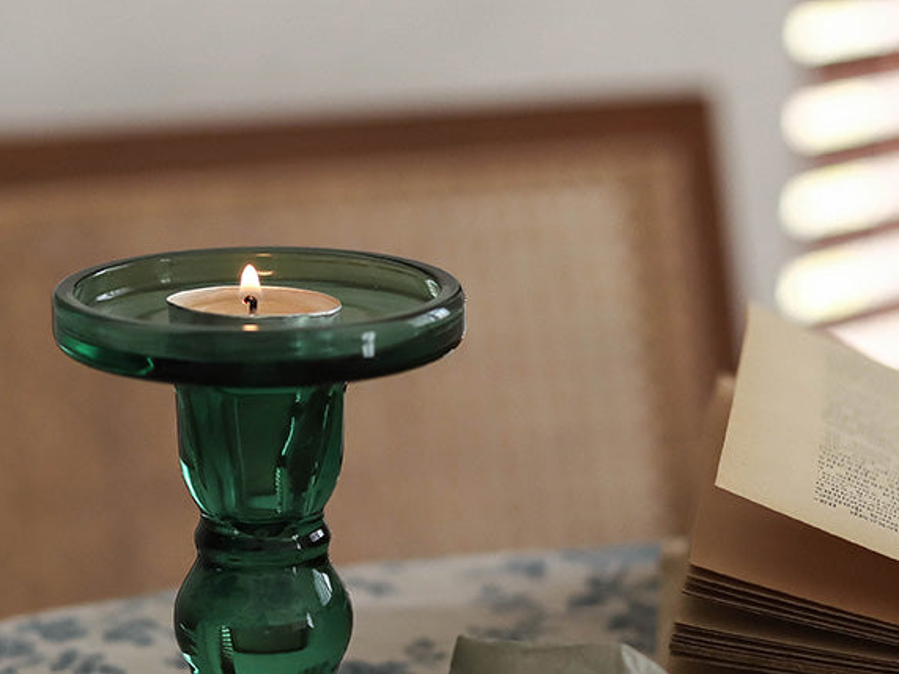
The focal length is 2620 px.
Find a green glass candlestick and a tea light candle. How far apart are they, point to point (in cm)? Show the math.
Green glass candlestick: at (247, 503), depth ≈ 57.6 cm
Tea light candle: at (254, 299), depth ≈ 57.0 cm
Difference in the image plane ≈ 4.4 cm
Depth difference = 57.6 - 57.0 = 0.6 cm
Distance = sqrt(difference in the image plane^2 + depth difference^2) = sqrt(4.4^2 + 0.6^2) = 4.4 cm
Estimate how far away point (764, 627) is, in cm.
59.1
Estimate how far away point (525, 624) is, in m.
0.72
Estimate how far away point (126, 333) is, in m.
0.54
